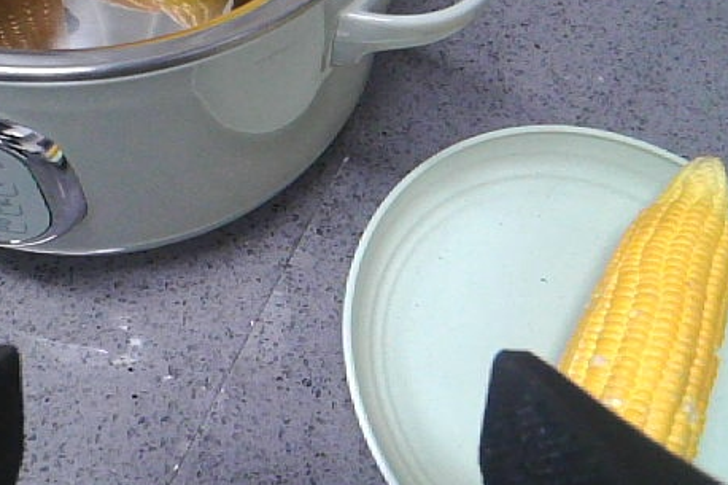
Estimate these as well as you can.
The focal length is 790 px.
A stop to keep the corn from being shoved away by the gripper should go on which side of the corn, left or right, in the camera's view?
right
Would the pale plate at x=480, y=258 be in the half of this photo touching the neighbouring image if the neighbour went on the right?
yes
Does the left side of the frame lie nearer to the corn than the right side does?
no
